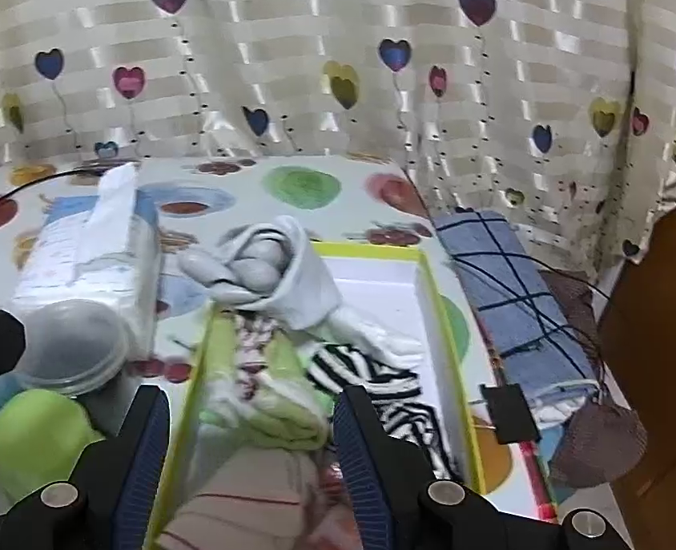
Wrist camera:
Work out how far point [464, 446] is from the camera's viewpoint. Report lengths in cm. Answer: 25.1
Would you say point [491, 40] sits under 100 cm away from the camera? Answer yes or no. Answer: yes
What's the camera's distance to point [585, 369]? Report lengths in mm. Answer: 609
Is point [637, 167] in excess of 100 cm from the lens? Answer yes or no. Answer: no
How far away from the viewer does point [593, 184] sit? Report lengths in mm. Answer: 846
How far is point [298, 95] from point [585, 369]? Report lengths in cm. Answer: 56.4
